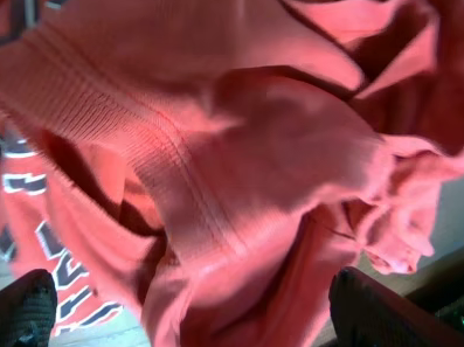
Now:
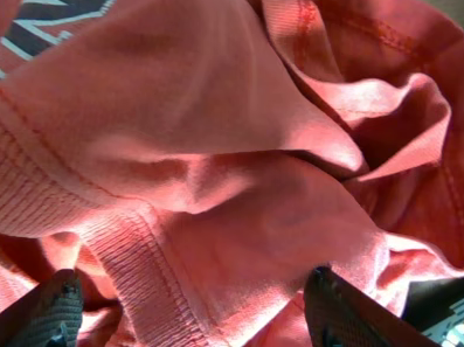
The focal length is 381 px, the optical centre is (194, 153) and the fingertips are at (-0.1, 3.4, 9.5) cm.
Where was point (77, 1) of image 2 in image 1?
out of view
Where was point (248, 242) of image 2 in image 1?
[258, 156]
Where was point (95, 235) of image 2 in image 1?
[132, 153]
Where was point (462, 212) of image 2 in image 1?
[459, 112]
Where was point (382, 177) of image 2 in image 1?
[380, 90]
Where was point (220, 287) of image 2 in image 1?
[237, 196]
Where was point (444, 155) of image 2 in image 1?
[438, 63]
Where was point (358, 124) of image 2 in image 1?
[354, 44]
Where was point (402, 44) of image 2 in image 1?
out of view
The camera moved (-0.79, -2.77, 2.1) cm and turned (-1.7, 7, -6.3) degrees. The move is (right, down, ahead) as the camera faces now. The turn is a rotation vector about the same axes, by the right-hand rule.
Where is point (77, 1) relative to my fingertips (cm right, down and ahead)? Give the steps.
Match in image 1: out of view, so can't triangulate
Estimated depth ≈ 8.2 cm
Right of the camera = (x − centre x) × depth ÷ focal length = (77 − 194) × 8.2 ÷ 381 = -2.5 cm
Down from the camera = (y − centre y) × depth ÷ focal length = (1 − 153) × 8.2 ÷ 381 = -3.3 cm
From the fingertips = (right, down, depth) − fingertips = (-2.5, -3.3, 8.2) − (-0.1, 3.4, 9.5) = (-2.4, -6.7, -1.3) cm
If I closed now, would that point be between the fingertips? no
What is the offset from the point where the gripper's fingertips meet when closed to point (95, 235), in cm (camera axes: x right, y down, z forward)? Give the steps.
Match in image 1: (132, 153)
Lens distortion: small
Corrected for the turn = (132, 153) rotated by (1.7, -7, 6.3) degrees = (84, 132)
Parallax in y = 132 − 235 = -103 px
Pixels from centre = 132 − 153 = -21 px
Depth = (focal length × move down − pixels from centre × move ahead) ÷ parallax = (381 × (-2.77) − (-21) × 2.1) ÷ (-103) = (-1055.37 − (-44.1)) ÷ (-103) = -1011.27 ÷ (-103) = 9.8 cm
Right of the camera = (x − centre x) × depth ÷ focal length = (95 − 194) × 9.8 ÷ 381 = -2.5 cm
Down from the camera = (y − centre y) × depth ÷ focal length = (235 − 153) × 9.8 ÷ 381 = 2.1 cm
From the fingertips = (right, down, depth) − fingertips = (-2.5, 2.1, 9.8) − (-0.1, 3.4, 9.5) = (-2.4, -1.3, 0.3) cm
If I closed now, would that point be between the fingertips? maybe
